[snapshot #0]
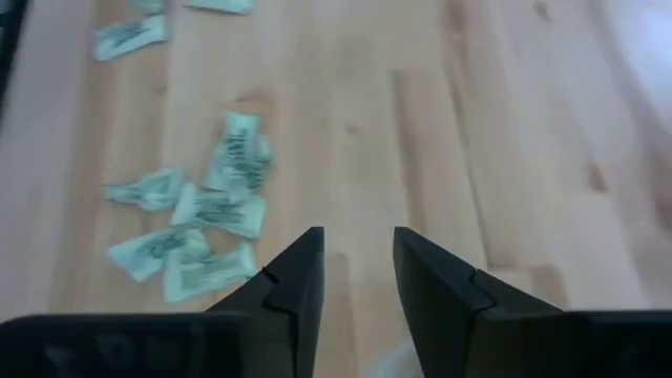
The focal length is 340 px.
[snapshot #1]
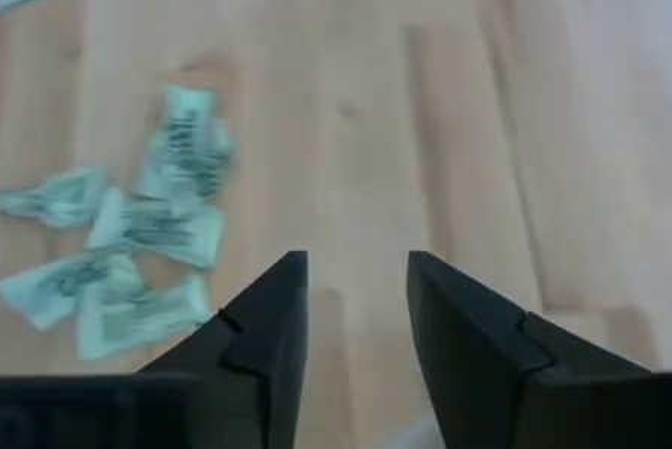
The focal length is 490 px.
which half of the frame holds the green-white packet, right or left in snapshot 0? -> left
